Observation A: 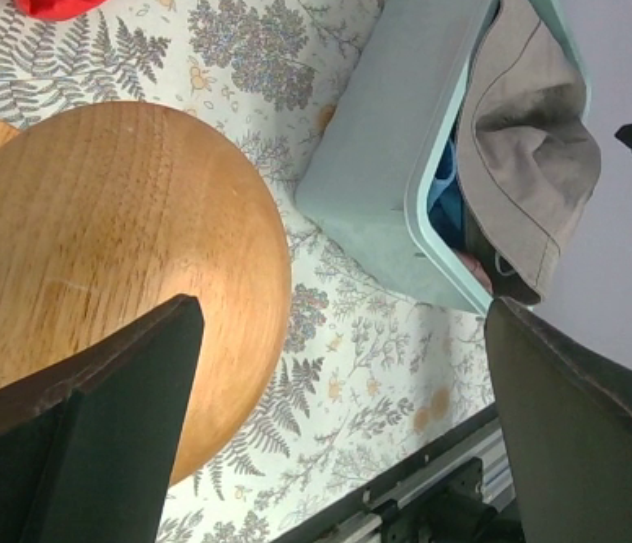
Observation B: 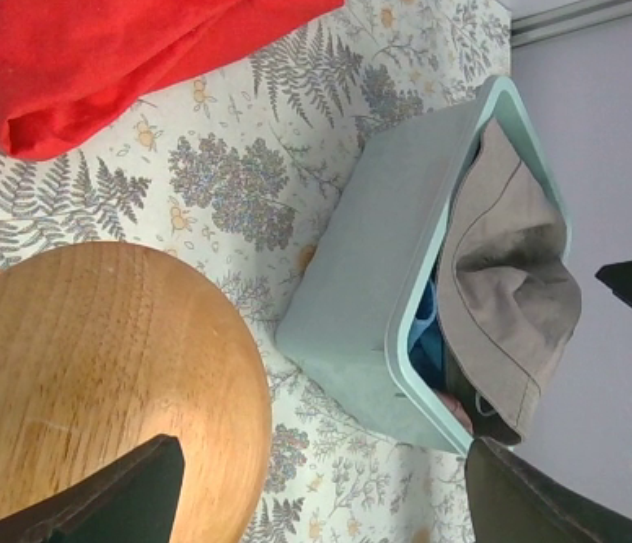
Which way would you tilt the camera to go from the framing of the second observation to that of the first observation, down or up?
down
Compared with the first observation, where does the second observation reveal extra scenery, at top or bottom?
top
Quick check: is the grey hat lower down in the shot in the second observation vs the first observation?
yes
